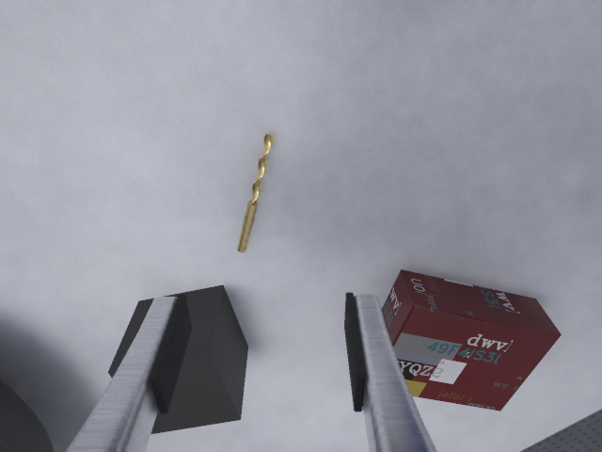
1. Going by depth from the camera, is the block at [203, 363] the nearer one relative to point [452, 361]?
yep
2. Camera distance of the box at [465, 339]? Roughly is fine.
0.18 m
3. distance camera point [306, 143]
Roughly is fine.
0.16 m
